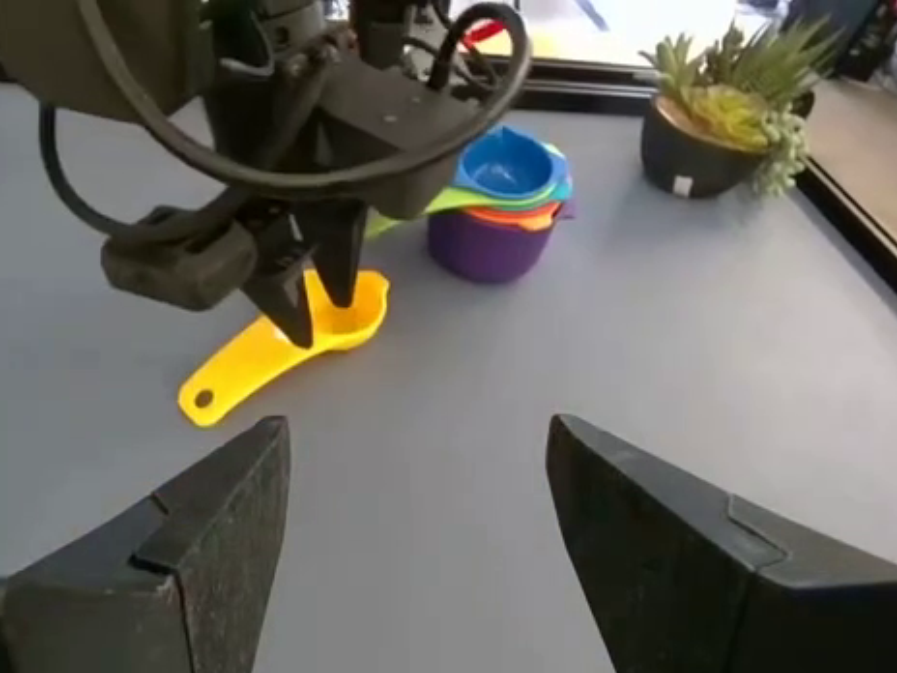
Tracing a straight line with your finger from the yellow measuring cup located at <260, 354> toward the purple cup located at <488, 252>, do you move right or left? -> Right
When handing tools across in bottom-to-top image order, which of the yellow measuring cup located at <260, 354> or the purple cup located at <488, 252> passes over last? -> The purple cup
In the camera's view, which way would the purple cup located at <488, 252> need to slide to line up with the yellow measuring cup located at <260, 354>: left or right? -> Left
